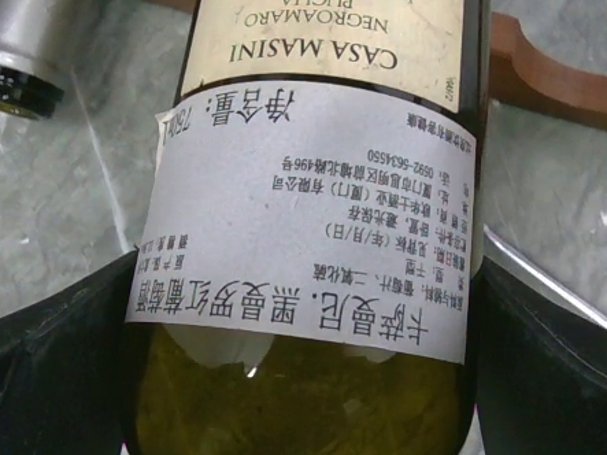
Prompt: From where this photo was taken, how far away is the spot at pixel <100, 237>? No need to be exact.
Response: The camera is 0.22 metres from the spot at pixel <100, 237>.

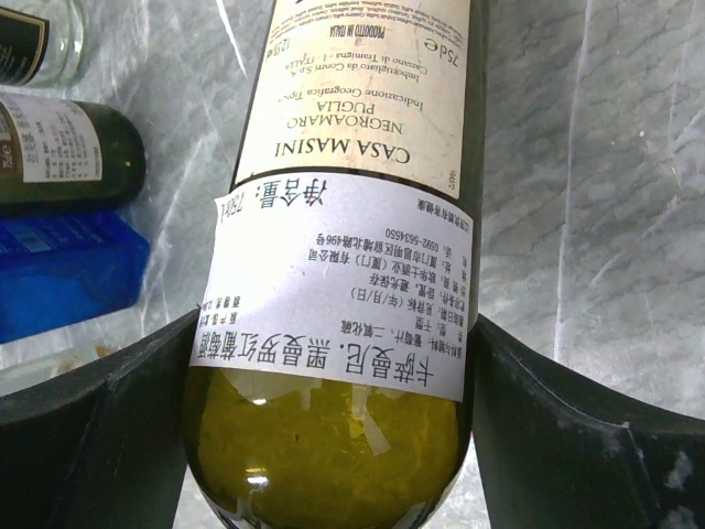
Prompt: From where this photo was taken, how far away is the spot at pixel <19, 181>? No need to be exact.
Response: The camera is 0.26 metres from the spot at pixel <19, 181>.

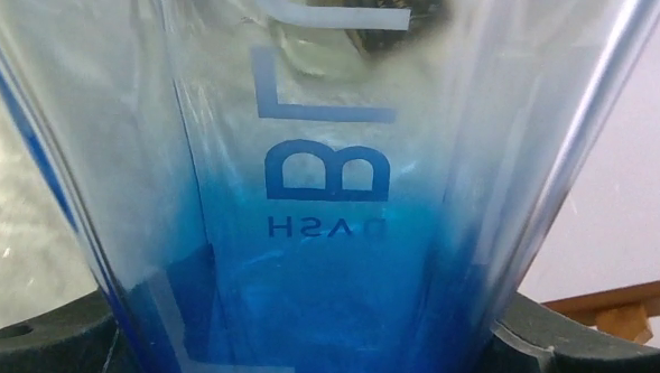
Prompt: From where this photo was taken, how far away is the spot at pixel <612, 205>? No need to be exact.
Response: The camera is 0.56 metres from the spot at pixel <612, 205>.

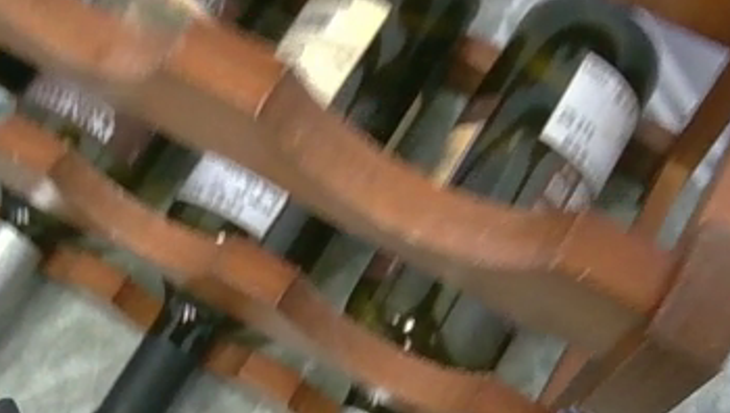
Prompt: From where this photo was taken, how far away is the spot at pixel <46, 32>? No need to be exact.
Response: The camera is 0.23 metres from the spot at pixel <46, 32>.

